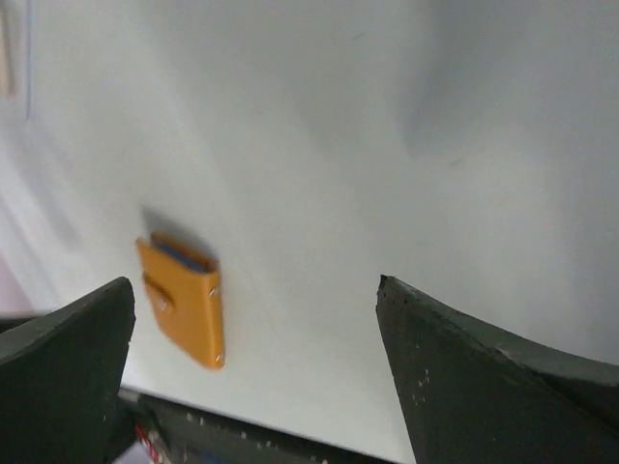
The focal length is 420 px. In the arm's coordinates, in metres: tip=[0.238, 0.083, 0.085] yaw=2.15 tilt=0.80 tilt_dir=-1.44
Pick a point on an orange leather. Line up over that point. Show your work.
Orange leather: pixel (180, 289)
Where the gripper would land: (359, 209)
Error right in the picture ≈ -0.127 m
Error up in the picture ≈ -0.110 m
Picture right, in the arm's axes = (cos(yaw), sin(yaw)) = (cos(2.15), sin(2.15)) = (-0.547, 0.837)
Picture up, in the arm's axes = (-sin(yaw), cos(yaw)) = (-0.837, -0.547)
Move = error right × picture right + error up × picture up = -0.127 × (-0.547, 0.837) + (-0.110) × (-0.837, -0.547) = (0.162, -0.046) m
Goal = tip + move = (0.238, 0.083) + (0.162, -0.046) = (0.400, 0.037) m
Distance to move = √(0.162² + (-0.046)²) = 0.168 m
Lined up before the move (within 0.02 m)? 0.168 ≥ 0.02, so no
